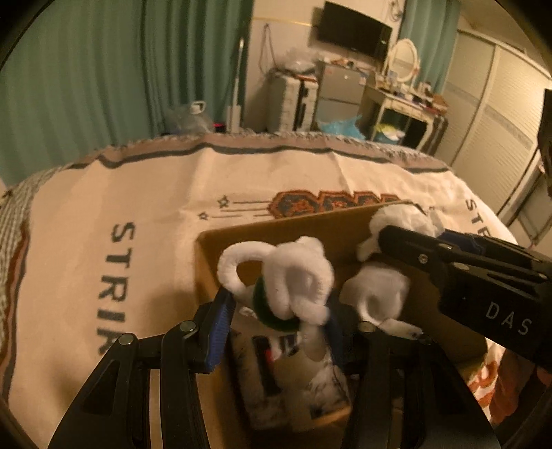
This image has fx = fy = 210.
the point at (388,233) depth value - 114 millimeters
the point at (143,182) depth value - 293 millimeters
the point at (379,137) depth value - 1684 millimeters
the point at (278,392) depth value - 124 millimeters
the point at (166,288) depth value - 210 millimeters
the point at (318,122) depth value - 1477 millimeters
